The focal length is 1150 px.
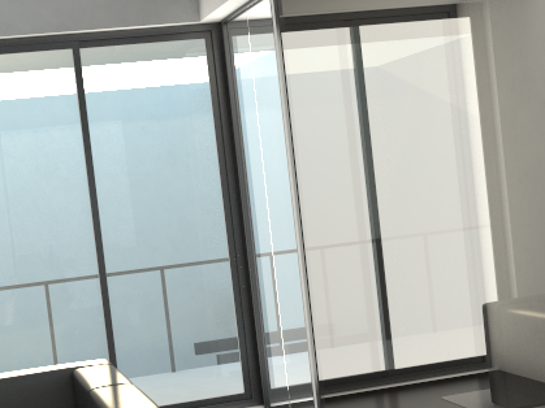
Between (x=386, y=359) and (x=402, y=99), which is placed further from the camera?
(x=386, y=359)

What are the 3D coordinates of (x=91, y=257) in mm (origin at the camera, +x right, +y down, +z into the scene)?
(-1228, 367, 7790)

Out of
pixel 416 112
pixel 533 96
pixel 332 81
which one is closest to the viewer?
pixel 533 96

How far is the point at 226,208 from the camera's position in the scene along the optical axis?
26.5 feet

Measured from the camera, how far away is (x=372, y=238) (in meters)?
5.64

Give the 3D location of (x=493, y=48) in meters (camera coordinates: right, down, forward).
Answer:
(0.80, -0.56, 4.25)

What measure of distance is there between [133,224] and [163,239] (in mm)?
235

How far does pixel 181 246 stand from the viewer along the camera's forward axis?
7986 mm

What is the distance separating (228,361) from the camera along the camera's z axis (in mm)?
8074

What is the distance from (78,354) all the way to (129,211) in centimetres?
103

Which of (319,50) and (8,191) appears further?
(8,191)

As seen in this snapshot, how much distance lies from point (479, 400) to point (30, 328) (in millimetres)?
3877

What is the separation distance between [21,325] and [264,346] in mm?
1651

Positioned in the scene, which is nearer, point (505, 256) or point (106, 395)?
point (505, 256)

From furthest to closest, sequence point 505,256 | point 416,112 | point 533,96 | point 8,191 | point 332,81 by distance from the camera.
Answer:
point 8,191 → point 332,81 → point 416,112 → point 505,256 → point 533,96

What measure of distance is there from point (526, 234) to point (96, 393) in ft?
7.61

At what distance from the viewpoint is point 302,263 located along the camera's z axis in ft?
22.2

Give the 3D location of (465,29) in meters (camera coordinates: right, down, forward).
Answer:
(0.73, -0.66, 4.45)

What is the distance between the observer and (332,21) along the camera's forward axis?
5.85 metres

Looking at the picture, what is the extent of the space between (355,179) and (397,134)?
24.5 inches

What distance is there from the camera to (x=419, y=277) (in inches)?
202

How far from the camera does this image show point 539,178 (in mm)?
4028

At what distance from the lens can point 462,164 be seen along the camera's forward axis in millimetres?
4597
